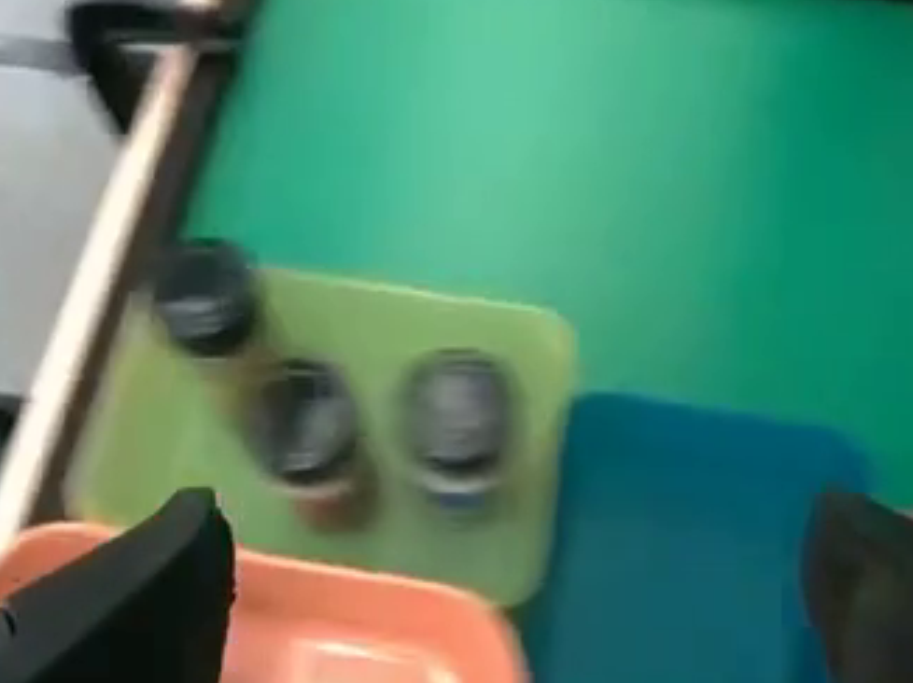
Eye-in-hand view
Holding the camera still, in which sideways direction must the dark-lidded jar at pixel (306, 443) be moved to be centred in the image? right
Would the fingertips go beyond being level with the dark-lidded jar if the gripper moved 10 centimetres the way it points? No.
